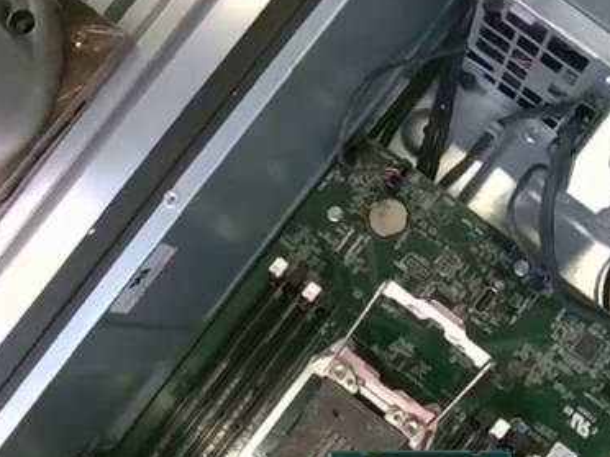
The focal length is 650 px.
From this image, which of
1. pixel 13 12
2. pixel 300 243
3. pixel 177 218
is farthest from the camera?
pixel 13 12

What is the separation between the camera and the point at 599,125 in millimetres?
256

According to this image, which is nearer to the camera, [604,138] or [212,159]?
[212,159]

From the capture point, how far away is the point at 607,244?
1.102ft

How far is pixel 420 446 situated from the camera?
1.027 ft

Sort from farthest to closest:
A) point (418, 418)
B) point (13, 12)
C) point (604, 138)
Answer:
point (13, 12) > point (418, 418) > point (604, 138)

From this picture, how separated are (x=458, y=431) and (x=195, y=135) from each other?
0.201m

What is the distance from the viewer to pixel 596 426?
1.010 feet

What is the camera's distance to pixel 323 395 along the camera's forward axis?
0.326 meters

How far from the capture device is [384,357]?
1.077 feet

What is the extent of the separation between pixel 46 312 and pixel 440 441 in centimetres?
20.4

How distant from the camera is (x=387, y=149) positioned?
13.66 inches

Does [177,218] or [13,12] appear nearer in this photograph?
[177,218]

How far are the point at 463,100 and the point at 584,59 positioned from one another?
0.100m

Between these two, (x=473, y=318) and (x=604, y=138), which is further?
(x=473, y=318)

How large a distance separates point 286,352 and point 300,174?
91 mm

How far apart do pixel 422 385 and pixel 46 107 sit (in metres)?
0.253

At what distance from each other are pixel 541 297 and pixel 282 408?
0.145 meters

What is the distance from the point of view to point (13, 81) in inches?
14.20

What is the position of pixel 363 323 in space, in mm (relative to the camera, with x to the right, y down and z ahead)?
(30, 49, 333)

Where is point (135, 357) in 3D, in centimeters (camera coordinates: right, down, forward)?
(-7.3, 5.6, 28.6)

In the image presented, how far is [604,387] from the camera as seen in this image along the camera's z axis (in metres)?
0.309

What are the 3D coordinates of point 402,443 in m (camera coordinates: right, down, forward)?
(0.049, 0.108, 0.315)
